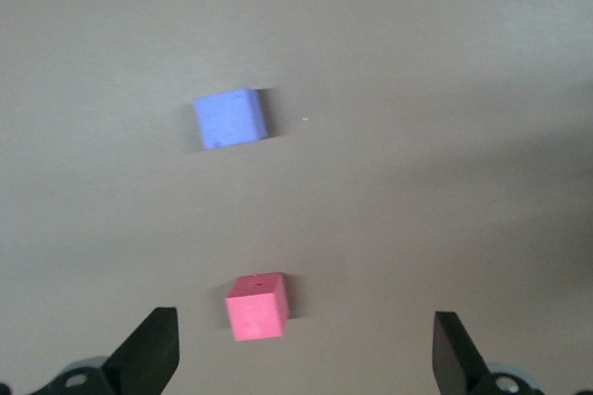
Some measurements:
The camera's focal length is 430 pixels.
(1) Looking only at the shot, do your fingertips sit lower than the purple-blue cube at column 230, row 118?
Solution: yes
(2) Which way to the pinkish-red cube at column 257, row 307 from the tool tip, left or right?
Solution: left
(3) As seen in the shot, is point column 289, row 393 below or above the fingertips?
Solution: below
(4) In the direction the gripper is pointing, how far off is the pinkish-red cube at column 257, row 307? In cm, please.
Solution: 35.3 cm
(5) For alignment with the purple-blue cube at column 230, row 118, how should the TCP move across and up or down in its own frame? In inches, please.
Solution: 4.2 in to the left, then 3.7 in up
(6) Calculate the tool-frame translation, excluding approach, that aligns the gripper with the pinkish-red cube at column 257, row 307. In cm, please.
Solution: 8.4 cm to the left, then 13.4 cm down
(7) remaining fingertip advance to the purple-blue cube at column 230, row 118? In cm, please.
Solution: 32.9 cm
